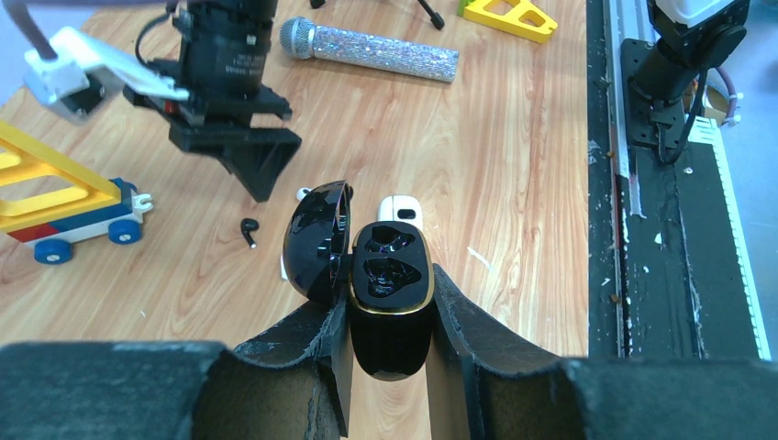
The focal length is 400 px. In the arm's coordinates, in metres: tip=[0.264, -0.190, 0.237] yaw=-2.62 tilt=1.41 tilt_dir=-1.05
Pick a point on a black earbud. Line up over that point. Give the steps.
Black earbud: pixel (250, 225)
Spot straight below the gripper: (392, 270)
Gap right in the image: about -0.150 m
Gap up in the image: about 0.142 m
Image right, in the arm's axes = (cos(yaw), sin(yaw)) = (cos(-2.62), sin(-2.62)) = (-0.867, -0.498)
Image up, in the arm's axes = (-sin(yaw), cos(yaw)) = (0.498, -0.867)
Move = gap right * image right + gap up * image up = -0.150 * (-0.867, -0.498) + 0.142 * (0.498, -0.867) = (0.201, -0.048) m
Target = tip + move = (0.264, -0.190) + (0.201, -0.048) = (0.465, -0.238) m
Length of the move = sqrt(0.201^2 + (-0.048)^2) = 0.207 m
Lined up to begin with (within 0.02 m)? 0.207 >= 0.02, so no
